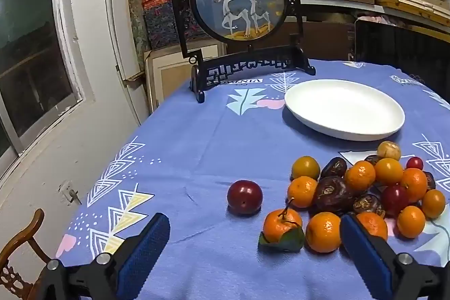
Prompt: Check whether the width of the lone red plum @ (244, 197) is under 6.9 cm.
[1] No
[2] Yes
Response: [2]

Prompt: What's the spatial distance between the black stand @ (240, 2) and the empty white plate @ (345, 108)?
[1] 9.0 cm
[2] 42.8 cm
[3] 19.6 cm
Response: [2]

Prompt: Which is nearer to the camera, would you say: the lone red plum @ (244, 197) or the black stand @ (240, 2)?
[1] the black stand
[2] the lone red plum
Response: [2]

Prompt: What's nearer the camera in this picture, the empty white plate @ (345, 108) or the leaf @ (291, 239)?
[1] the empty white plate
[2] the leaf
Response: [2]

